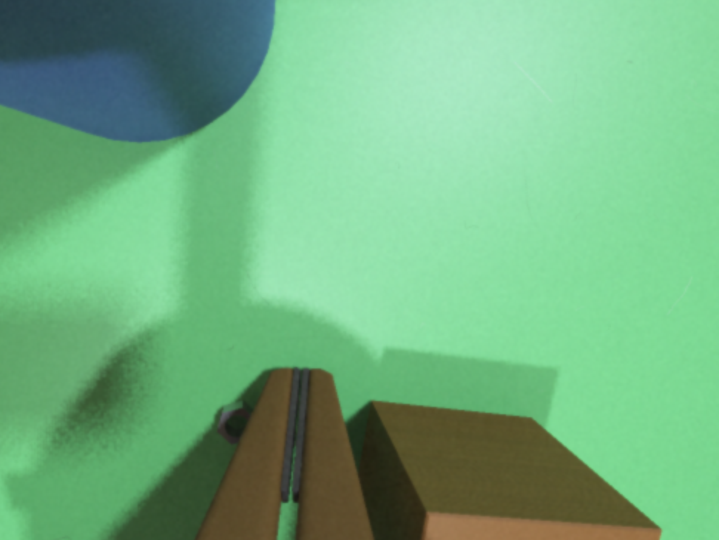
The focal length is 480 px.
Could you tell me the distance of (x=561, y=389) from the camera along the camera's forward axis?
0.155 metres

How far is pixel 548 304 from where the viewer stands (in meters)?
0.150

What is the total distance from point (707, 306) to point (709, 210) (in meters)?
0.031

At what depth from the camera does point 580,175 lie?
0.476 ft

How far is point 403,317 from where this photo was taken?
14.2 cm

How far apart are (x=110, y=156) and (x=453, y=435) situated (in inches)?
4.54

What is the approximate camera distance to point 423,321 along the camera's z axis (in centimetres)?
14.3

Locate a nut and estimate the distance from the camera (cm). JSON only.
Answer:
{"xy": [230, 412], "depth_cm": 13.1}

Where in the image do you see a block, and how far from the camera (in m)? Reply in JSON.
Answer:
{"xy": [496, 517], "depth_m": 0.097}

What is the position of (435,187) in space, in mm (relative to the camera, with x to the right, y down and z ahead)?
(21, -24, 137)

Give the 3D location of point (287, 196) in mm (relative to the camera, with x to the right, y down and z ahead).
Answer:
(-20, -20, 130)

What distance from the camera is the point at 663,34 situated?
14.3cm

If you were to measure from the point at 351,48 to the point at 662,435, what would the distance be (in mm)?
156

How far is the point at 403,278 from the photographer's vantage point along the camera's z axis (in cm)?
14.0

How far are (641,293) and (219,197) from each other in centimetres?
13.1

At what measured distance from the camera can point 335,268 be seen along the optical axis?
0.445ft
